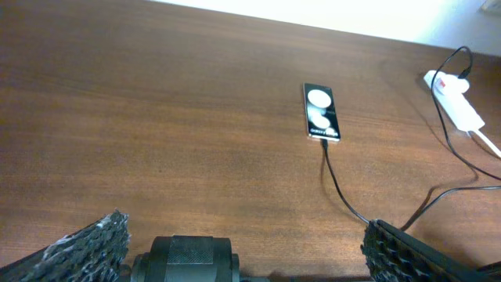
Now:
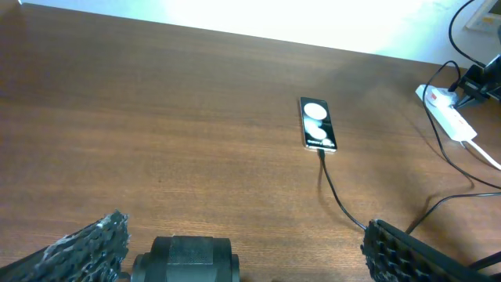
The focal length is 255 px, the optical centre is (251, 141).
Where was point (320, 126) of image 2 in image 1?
[324, 114]
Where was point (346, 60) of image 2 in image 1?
[353, 43]
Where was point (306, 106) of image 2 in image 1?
[310, 93]
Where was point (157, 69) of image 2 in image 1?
[156, 52]
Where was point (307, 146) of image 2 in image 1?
[310, 136]
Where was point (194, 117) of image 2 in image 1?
[195, 104]
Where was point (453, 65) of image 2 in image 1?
[466, 51]
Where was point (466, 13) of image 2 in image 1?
out of view
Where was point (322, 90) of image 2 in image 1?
[327, 76]
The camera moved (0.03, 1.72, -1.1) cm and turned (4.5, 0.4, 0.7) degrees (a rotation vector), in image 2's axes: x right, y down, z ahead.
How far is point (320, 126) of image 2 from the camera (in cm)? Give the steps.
In image 1: (324, 114)
Lens distortion: small
With the camera's turn undone = (324, 114) rotated by (-4.5, -0.4, -0.7) degrees = (321, 133)
Shift in y = 133 - 126 = 7 px, too small to triangulate
Depth by eye ≈ 58.4 cm
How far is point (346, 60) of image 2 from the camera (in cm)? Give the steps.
In image 1: (353, 43)
Lens distortion: small
With the camera's turn undone = (353, 43) rotated by (-4.5, -0.4, -0.7) degrees = (347, 64)
Shift in y = 64 - 60 = 4 px, too small to triangulate
Depth by eye ≈ 83.5 cm
